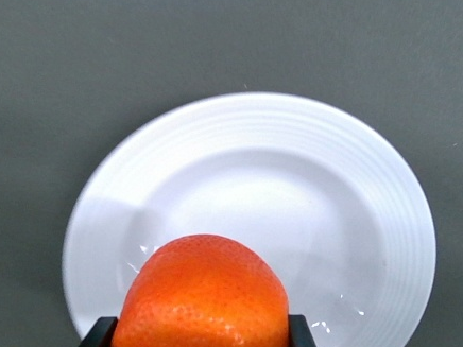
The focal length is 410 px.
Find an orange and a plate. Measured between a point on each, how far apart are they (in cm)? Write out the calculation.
Orange: pixel (200, 341), depth ~ 12.3 cm
Plate: pixel (285, 175), depth ~ 24.6 cm
Gap in the image plane ~ 7.0 cm
Depth gap = 24.6 - 12.3 = 12.3 cm
Straight-line distance = sqrt(gap in the image plane**2 + depth gap**2) = sqrt(7.0**2 + 12.3**2) = 14.2 cm
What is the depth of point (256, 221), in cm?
26.0
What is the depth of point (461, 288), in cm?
29.7
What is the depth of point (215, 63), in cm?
23.9
